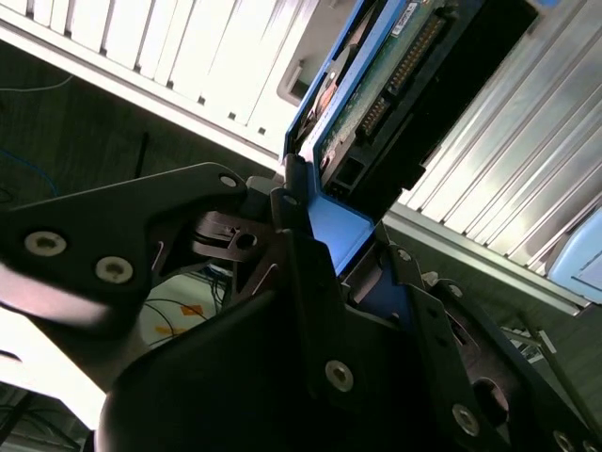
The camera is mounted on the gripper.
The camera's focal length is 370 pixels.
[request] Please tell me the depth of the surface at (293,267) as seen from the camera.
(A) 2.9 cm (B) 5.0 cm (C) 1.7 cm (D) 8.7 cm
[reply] D
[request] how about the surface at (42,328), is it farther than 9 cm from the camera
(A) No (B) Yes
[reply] A
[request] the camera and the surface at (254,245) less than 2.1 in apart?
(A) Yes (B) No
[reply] B
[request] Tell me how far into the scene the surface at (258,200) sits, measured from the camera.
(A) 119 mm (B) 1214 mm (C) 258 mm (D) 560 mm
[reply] A
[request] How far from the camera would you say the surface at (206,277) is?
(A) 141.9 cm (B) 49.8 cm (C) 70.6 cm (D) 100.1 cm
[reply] A
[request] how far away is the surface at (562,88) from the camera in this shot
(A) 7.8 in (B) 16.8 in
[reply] B
